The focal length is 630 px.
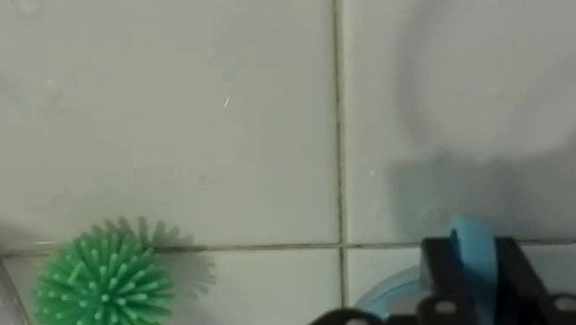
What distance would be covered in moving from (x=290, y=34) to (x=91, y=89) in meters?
0.054

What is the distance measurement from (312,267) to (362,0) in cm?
8.9

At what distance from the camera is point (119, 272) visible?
180mm

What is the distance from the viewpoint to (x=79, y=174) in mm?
188

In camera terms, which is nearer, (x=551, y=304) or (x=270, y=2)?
(x=551, y=304)

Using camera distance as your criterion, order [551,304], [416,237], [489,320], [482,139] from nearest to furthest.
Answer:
[551,304] < [489,320] < [482,139] < [416,237]

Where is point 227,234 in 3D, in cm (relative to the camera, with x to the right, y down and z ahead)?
(-1.8, 2.3, 19.8)

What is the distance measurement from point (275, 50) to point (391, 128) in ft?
0.125

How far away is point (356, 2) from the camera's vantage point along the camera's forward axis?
15.4 centimetres

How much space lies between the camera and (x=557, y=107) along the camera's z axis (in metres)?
0.165

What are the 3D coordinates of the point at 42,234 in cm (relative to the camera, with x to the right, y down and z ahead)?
(-7.4, 2.3, 20.2)

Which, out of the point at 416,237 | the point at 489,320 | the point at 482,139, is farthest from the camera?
the point at 416,237

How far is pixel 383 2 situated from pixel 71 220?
11.3 cm

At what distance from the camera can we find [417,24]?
0.510ft

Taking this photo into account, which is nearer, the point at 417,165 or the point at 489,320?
the point at 489,320

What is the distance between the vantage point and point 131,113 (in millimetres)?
176

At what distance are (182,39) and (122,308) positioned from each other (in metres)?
0.075

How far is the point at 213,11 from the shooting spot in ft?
0.518

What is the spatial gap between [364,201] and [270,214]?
29 millimetres

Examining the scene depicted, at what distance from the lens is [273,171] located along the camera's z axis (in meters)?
0.183

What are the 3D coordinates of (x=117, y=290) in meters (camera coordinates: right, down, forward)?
(-0.047, 0.036, 0.181)

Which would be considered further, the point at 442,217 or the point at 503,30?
the point at 442,217

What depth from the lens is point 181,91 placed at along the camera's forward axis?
17.1cm
